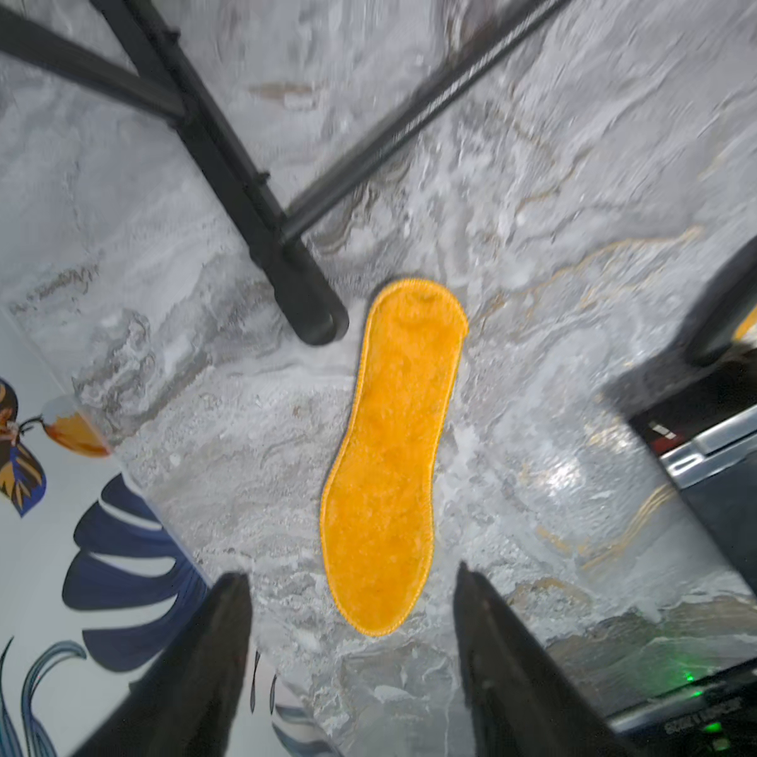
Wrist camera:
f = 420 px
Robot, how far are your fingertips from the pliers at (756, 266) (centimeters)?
Around 23.3 cm.
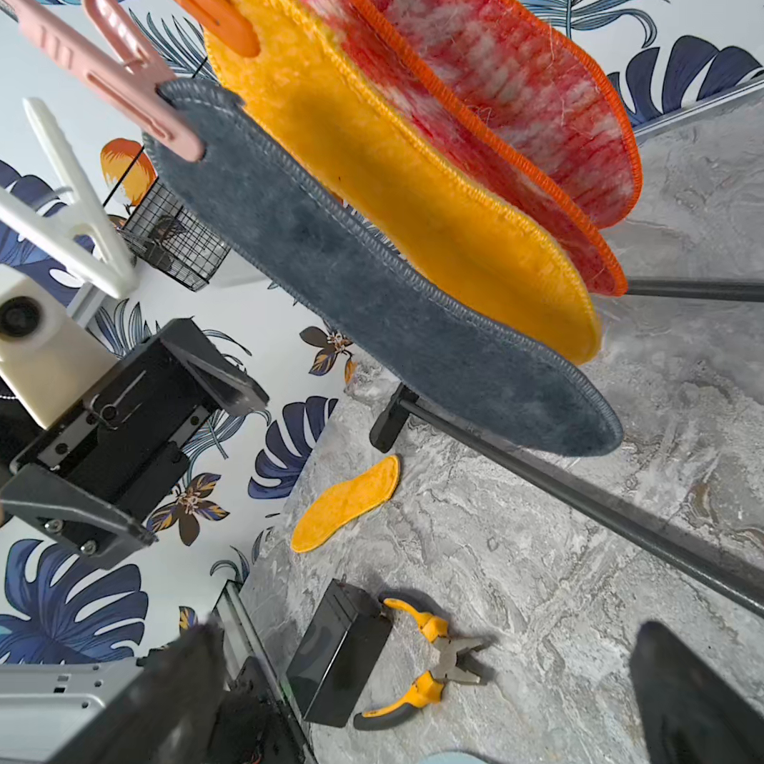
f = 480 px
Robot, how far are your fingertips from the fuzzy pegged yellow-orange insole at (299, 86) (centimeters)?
Around 19.0 cm.
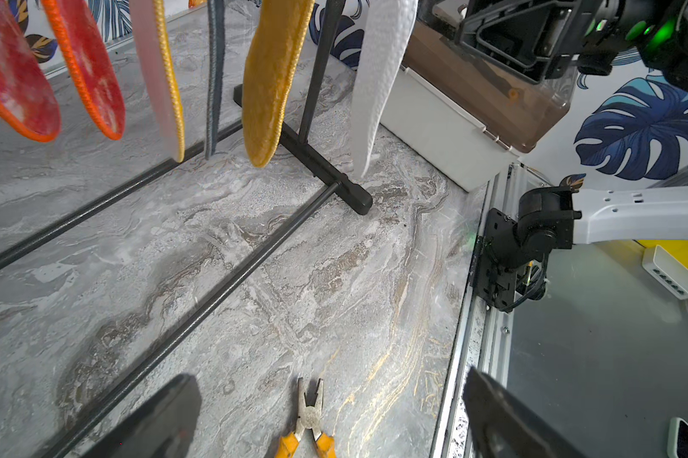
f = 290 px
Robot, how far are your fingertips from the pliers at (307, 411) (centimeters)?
Around 26.3 cm.
